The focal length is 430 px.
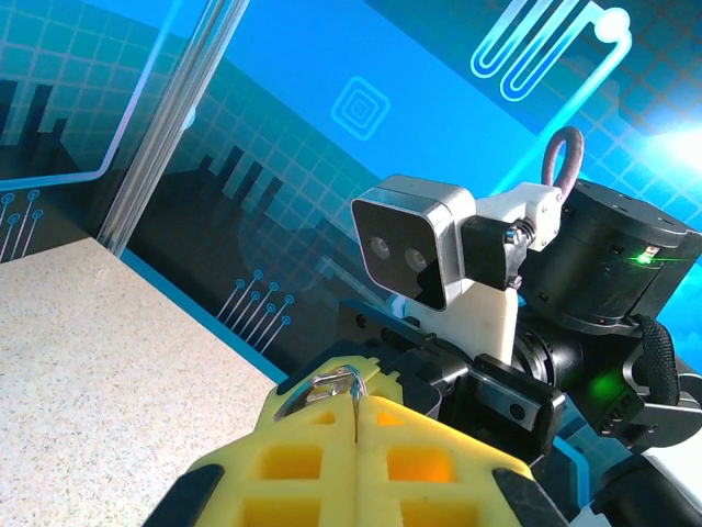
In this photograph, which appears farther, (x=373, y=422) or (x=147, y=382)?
(x=147, y=382)

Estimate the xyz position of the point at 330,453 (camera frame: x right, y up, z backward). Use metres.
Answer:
(-0.003, -0.030, -0.068)

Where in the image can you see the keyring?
(329, 382)

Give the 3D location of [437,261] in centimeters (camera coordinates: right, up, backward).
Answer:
(2.9, 0.0, -14.6)

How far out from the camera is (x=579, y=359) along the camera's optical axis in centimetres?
22.9

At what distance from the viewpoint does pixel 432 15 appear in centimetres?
59.1

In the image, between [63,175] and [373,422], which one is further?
[63,175]

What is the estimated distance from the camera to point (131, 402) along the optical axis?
584 millimetres

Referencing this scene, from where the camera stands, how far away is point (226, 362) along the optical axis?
748 millimetres

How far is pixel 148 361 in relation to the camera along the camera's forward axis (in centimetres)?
65.4

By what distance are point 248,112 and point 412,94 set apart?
0.269m

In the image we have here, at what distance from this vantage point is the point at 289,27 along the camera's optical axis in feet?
2.110

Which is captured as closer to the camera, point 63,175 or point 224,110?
point 63,175

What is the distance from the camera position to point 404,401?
5.64 inches

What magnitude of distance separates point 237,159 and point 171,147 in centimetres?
12.0

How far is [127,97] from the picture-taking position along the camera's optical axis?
62.7 cm

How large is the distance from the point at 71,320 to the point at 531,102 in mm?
737

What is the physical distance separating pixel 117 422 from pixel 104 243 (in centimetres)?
38.5
